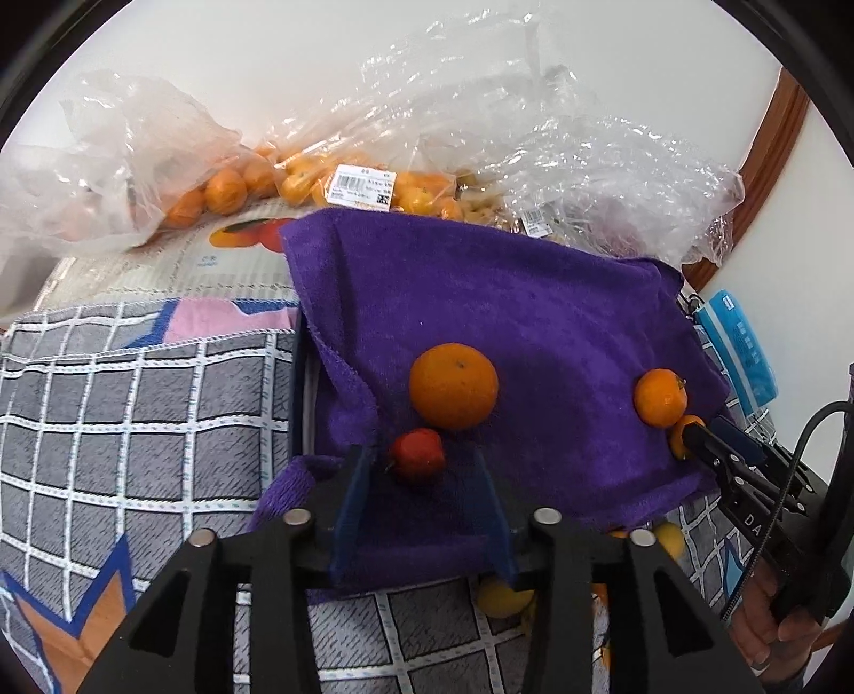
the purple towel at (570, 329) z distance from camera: 23.0 cm
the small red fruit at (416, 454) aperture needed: 2.2 cm
